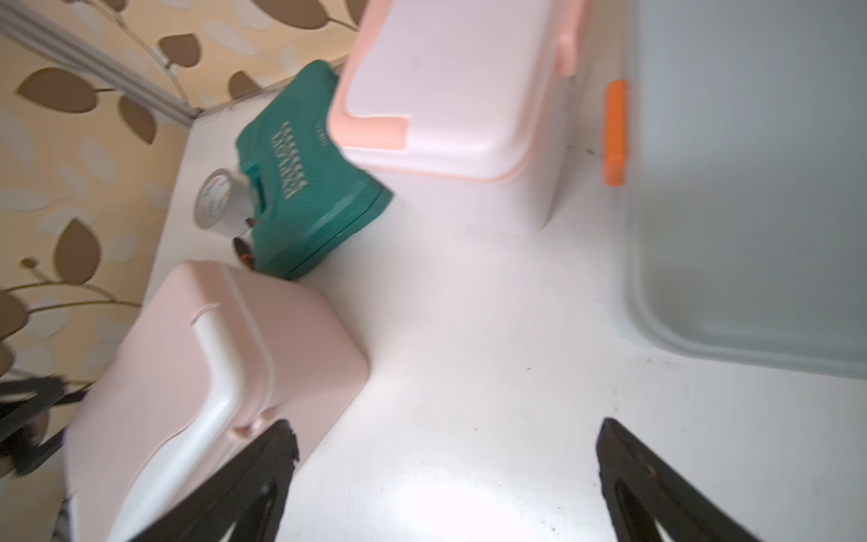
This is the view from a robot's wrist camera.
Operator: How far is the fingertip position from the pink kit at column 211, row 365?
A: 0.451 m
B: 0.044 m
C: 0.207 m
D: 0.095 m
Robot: C
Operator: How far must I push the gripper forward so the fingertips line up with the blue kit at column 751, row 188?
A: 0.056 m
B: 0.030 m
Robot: A
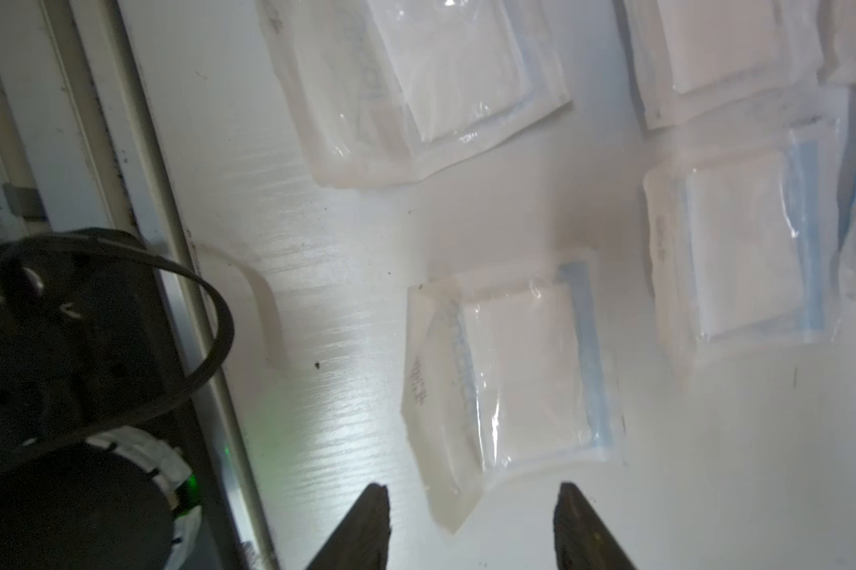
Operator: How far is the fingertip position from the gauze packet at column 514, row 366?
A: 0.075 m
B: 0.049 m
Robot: A
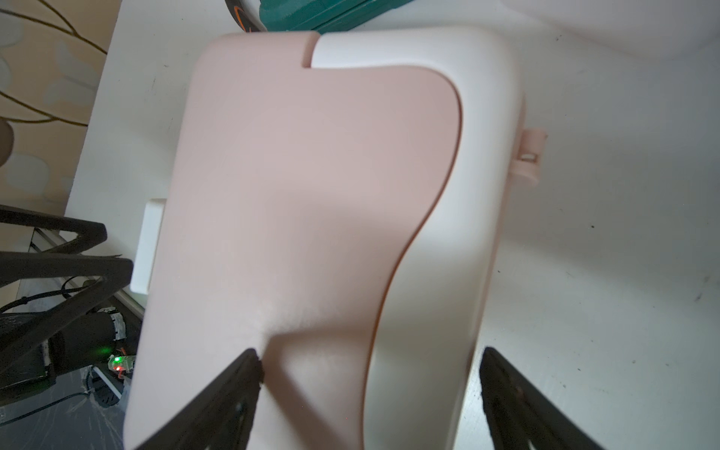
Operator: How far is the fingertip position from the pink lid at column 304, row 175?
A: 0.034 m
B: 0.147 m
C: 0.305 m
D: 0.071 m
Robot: D
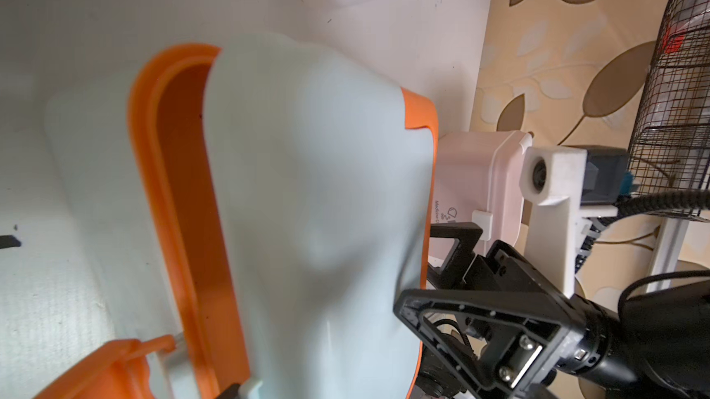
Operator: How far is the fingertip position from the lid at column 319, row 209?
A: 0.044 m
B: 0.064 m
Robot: B
